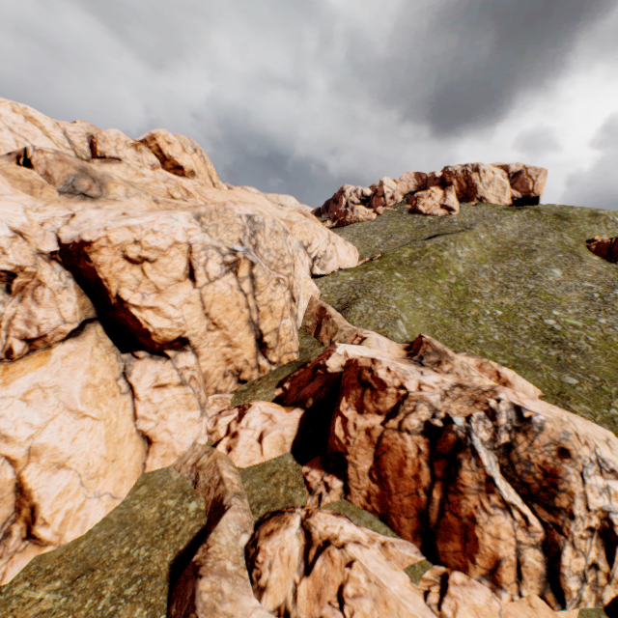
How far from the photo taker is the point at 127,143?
127 feet

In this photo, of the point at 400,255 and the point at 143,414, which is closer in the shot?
the point at 143,414

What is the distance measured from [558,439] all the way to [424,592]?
956cm

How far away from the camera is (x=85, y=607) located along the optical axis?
12477 millimetres

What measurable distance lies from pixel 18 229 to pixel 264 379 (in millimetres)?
20447

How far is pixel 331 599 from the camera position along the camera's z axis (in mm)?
12633

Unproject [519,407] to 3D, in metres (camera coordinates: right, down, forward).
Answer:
(11.38, 5.34, 16.67)

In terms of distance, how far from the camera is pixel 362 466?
58.0ft

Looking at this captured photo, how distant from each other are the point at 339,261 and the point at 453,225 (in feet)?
129

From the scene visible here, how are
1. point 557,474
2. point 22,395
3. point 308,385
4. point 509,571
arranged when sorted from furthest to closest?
point 308,385, point 22,395, point 557,474, point 509,571

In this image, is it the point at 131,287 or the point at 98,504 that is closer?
the point at 98,504

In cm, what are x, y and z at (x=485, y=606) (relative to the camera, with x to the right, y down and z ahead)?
(726, 1228, 1273)

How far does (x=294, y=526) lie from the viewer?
15.0 m

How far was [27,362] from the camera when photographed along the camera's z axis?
1792 centimetres

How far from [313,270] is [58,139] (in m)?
34.5

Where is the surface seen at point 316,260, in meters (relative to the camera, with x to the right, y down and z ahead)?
(1.08, -7.27, 46.09)

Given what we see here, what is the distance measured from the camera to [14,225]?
63.5 feet

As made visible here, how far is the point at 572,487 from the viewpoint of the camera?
1412cm

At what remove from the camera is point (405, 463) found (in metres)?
16.7

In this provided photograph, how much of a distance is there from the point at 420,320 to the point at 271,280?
20742 millimetres

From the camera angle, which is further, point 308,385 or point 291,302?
point 291,302

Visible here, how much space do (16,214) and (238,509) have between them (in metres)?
23.7

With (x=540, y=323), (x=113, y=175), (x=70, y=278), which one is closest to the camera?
(x=70, y=278)
